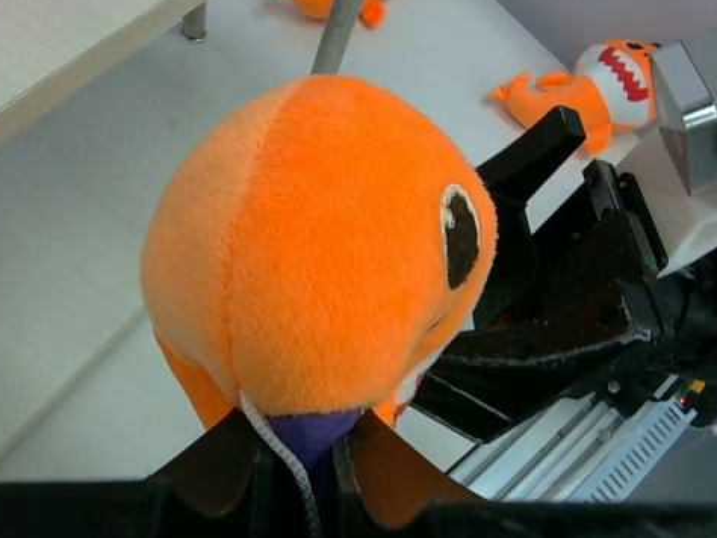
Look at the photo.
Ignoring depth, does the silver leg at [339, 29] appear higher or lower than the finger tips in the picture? Higher.
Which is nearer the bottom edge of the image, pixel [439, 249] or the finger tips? The finger tips.
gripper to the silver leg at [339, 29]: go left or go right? Right.
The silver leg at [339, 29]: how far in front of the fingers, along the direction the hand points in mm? Around 420 millimeters.
